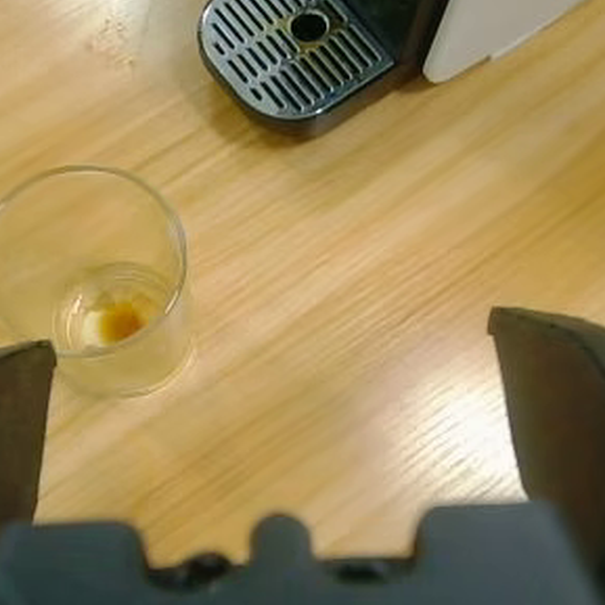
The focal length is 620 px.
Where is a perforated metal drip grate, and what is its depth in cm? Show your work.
Pixel: (283, 40)
Edges: (237, 91), (337, 0)
Span in pixels = √((337 − 237)² + (91 − 0)²) = 135 px
Real span ≈ 7.0 cm
Distance from the camera = focal length × real span / span in pixels = 620 × 7.0 / 135 = 32.1 cm
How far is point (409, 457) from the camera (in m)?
0.289
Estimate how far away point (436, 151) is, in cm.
32.5
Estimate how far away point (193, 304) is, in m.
0.299
